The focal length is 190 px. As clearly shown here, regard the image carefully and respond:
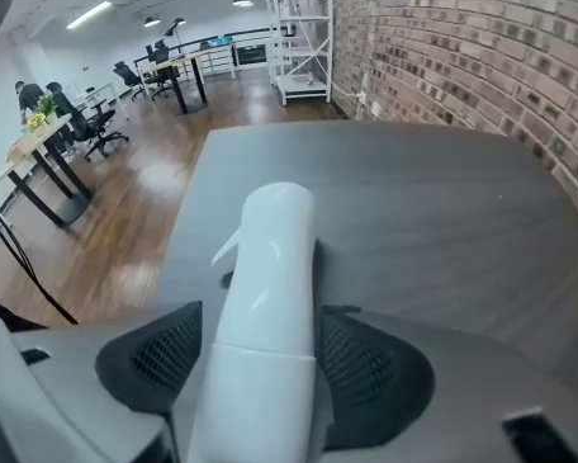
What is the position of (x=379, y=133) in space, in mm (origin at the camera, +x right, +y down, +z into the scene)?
(139, -140, 253)

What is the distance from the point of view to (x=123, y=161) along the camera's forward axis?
147.9 cm

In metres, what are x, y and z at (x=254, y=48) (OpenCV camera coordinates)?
(-0.634, -4.016, 3.055)

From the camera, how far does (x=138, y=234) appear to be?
3.343ft

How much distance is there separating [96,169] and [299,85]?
2649 millimetres

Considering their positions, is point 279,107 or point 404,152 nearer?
point 404,152

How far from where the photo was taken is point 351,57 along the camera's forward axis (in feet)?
4.16

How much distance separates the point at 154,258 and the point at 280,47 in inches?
93.70

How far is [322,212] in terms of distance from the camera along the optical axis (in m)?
0.18

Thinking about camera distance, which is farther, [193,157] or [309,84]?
[309,84]

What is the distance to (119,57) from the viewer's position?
2281 mm

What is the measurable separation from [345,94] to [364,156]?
6.255ft

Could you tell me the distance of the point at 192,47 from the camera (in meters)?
2.61

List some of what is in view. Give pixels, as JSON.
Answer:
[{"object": "white metal shelving rack", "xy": [298, 10]}, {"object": "white plastic spray bottle", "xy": [259, 335]}]

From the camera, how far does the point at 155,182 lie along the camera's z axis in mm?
1286

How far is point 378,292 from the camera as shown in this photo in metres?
0.14

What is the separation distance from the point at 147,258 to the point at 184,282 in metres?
1.09

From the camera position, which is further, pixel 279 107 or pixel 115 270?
pixel 279 107
